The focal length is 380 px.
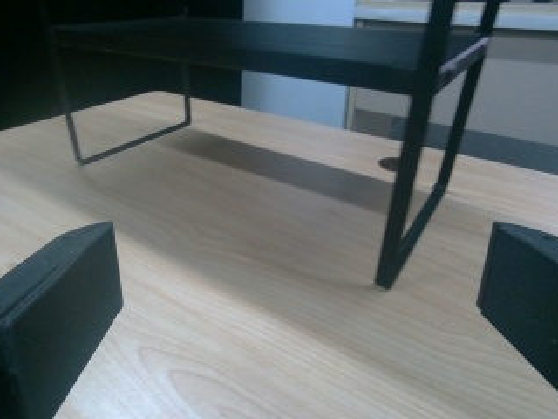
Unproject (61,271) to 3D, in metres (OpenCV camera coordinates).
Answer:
(-0.041, 0.012, 0.069)

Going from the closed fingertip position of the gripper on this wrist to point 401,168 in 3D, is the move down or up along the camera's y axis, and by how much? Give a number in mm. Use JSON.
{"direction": "up", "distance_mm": 41}

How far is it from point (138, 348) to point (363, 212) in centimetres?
32.6

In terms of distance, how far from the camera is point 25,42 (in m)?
0.98

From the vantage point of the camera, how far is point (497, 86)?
1.42m

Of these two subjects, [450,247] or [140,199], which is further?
[140,199]

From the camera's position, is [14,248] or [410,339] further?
[14,248]

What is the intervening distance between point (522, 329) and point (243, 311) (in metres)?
0.29

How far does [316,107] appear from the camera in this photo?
1.85 metres

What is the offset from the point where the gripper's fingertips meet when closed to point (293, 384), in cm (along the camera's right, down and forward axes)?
(0.6, 12.7, 17.6)

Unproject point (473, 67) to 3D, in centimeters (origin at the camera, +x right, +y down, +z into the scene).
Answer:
(25.2, -18.5, 49.8)

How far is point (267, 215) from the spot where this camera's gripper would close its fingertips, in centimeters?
39.1

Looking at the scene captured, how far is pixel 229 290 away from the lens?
37.6 cm

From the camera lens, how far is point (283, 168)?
0.63 meters

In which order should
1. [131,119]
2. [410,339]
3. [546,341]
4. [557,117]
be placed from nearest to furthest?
[546,341]
[410,339]
[131,119]
[557,117]

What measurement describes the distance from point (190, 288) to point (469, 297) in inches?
10.85

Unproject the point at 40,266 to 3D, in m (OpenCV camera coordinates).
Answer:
(-0.045, 0.011, 0.070)

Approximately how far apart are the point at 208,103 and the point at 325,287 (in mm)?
713

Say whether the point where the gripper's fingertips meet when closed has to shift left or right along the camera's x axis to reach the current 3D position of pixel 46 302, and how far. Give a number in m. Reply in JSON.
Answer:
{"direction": "left", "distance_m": 0.046}

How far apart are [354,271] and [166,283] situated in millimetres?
197

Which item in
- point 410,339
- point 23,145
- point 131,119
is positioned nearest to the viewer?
point 410,339

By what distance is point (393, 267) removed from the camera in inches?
14.74

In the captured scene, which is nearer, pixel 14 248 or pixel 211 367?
pixel 211 367

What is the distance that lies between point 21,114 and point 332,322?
1086mm

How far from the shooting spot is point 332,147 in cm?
71.9

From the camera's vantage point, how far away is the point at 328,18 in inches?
64.42

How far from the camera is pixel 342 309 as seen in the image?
0.36 metres
